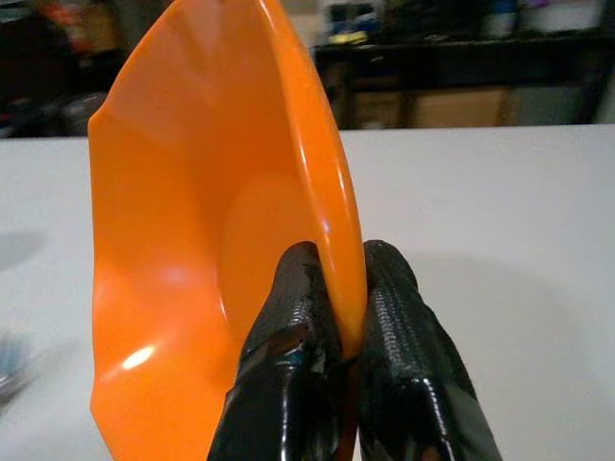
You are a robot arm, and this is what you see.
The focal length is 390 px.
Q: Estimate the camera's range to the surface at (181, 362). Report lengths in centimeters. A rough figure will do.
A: around 19 centimeters
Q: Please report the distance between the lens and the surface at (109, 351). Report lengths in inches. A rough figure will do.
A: around 8 inches
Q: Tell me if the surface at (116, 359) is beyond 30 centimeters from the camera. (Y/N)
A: N
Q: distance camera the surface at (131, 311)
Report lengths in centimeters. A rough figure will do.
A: around 20 centimeters
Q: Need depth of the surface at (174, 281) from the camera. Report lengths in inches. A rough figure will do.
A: around 8 inches
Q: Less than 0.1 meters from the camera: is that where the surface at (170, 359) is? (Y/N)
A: N
